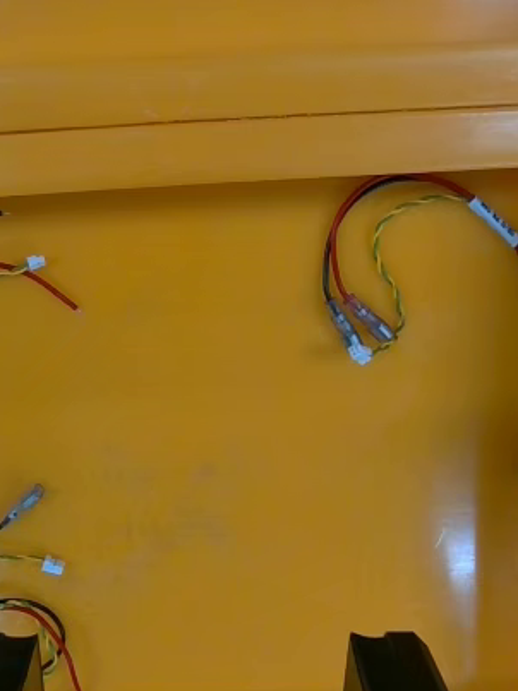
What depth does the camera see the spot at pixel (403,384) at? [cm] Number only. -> 26.2
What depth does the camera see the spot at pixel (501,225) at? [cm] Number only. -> 24.3
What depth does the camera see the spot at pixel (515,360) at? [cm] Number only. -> 26.4
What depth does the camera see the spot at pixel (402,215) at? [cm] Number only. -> 24.1
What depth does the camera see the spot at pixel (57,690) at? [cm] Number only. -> 28.8
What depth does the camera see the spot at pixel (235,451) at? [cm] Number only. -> 26.2
